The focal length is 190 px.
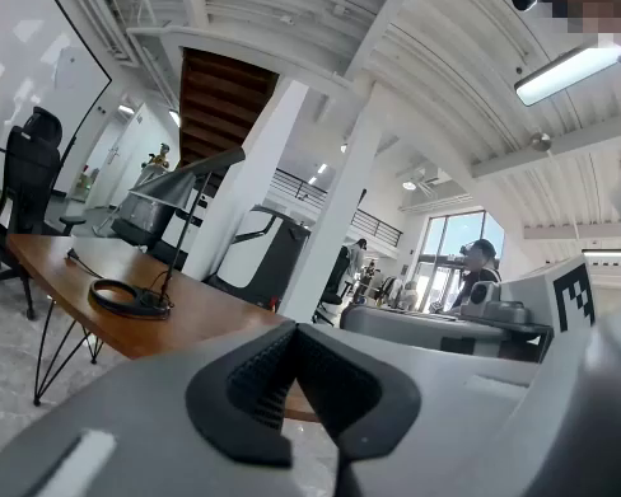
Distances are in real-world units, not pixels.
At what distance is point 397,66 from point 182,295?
92.55 inches

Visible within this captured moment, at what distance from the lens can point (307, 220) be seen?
7091mm

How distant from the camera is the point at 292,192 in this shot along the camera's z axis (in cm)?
686.2

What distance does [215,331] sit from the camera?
53.4 centimetres

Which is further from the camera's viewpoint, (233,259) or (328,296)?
(328,296)

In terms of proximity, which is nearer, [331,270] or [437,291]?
[331,270]

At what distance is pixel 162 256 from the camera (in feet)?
6.236

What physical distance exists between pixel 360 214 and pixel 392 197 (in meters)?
1.750

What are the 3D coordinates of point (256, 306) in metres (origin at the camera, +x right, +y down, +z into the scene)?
(-0.266, 0.297, 0.924)

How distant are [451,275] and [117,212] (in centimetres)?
877.8

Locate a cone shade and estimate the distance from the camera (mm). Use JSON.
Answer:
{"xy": [188, 179], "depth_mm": 426}

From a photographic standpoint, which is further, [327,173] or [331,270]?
[327,173]

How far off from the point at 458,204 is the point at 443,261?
229.9 cm

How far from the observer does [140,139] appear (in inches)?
101.23

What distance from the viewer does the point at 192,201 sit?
1.997m

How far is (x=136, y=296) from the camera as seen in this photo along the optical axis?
0.412m

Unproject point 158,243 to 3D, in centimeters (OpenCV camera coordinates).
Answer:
(-180.6, -2.9, 190.2)

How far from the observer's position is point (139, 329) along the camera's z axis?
0.332m
